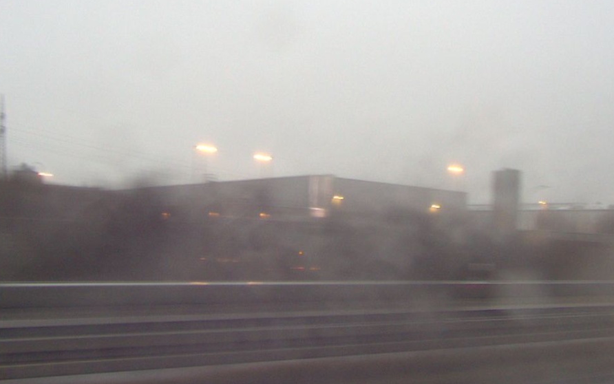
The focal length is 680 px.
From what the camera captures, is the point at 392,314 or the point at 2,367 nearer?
the point at 2,367

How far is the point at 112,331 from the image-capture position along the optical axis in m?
5.65

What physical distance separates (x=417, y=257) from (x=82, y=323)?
22.1m

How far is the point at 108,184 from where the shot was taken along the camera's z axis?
68.5 ft

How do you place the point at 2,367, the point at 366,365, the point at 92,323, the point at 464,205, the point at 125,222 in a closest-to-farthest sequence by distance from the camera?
the point at 2,367, the point at 92,323, the point at 366,365, the point at 125,222, the point at 464,205

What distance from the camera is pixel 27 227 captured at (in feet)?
66.6

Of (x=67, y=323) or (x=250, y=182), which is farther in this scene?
(x=250, y=182)

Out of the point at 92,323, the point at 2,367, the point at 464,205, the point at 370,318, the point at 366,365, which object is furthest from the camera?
the point at 464,205

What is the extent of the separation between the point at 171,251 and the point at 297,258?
4.79 metres

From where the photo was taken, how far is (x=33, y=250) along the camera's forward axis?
63.3 ft

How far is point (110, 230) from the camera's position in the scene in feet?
66.5

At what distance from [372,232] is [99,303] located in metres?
22.1

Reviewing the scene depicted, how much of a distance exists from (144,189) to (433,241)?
1263 centimetres

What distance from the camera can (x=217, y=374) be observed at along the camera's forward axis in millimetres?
6777

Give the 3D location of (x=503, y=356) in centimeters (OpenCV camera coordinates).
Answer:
(261, 211, 913)

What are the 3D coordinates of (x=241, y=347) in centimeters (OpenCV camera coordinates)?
(-63, 143, 634)

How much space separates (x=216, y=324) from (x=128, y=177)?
741 inches

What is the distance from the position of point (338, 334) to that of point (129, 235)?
15125 millimetres

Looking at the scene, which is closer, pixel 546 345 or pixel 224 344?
pixel 224 344

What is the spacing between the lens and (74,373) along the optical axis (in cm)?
647

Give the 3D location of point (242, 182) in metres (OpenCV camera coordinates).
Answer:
(-2.74, -0.40, 28.61)

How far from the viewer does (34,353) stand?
5.24 m

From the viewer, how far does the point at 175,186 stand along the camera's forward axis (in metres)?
26.9
